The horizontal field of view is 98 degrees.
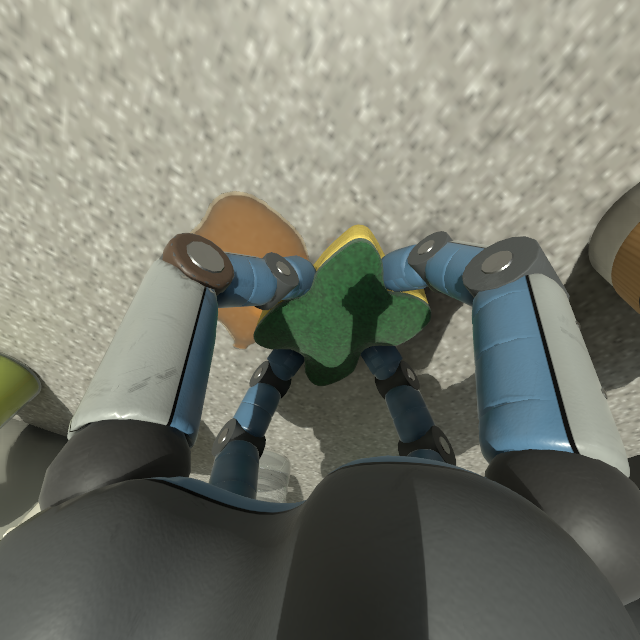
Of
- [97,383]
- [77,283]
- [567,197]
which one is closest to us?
[97,383]

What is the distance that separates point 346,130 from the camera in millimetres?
127

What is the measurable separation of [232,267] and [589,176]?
16.6cm

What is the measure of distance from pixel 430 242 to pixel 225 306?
0.09 m

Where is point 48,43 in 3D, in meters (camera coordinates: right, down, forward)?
(-0.114, -0.116, 0.117)

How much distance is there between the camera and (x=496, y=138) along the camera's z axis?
124 millimetres

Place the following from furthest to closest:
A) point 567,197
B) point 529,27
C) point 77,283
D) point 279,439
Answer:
point 279,439 → point 77,283 → point 567,197 → point 529,27

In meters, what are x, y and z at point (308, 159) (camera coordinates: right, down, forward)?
(-0.006, -0.078, 0.135)

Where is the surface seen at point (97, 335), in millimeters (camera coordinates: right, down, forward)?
(-175, 12, 219)

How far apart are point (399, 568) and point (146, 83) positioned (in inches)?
7.06

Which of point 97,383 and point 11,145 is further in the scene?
point 11,145

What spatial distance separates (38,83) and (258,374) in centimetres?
17.4

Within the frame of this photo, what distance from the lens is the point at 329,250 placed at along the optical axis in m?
0.15

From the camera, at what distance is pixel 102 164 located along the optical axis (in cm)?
14.4

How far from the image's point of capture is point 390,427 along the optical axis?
0.26 metres

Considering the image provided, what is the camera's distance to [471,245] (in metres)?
0.10

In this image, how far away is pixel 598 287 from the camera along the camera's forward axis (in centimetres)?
16.2

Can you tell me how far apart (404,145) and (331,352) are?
11.1 cm

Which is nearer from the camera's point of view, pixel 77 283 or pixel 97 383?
pixel 97 383

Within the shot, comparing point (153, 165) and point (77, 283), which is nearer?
point (153, 165)

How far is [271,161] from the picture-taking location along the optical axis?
0.14 metres

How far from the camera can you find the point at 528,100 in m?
0.12
